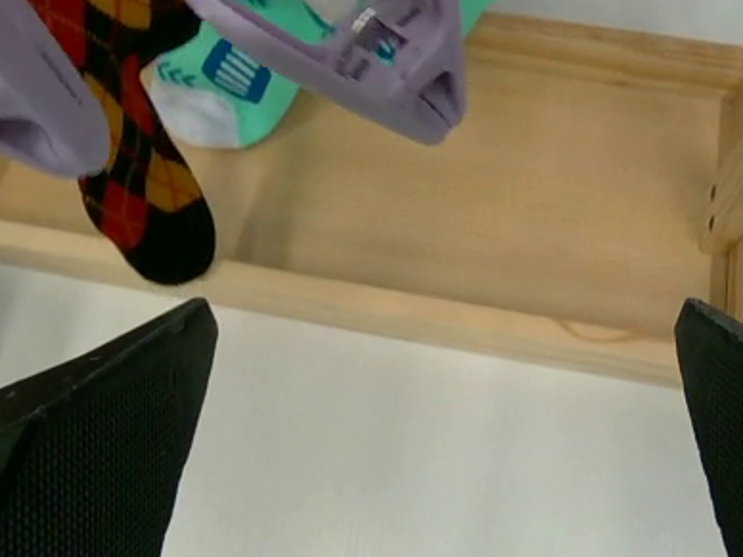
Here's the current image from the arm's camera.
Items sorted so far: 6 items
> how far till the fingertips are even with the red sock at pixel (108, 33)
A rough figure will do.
About 0.23 meters
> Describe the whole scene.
A shallow light wooden box sits on a white surface, with a patterned sock and a mint green fabric item with a blue design at its upper left. Two light purple gripper parts reach in from the top and left. Dark, textured shapes show at the lower left and right edges.
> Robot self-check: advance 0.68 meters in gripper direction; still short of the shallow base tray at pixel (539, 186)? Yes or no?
No
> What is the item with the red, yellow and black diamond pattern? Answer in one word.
Sock
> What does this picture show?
It shows purple gripper parts over a light wooden box on a white surface, with a diamond-patterned sock and a mint green fabric item near them.
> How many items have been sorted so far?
So far, 6 items have been sorted.
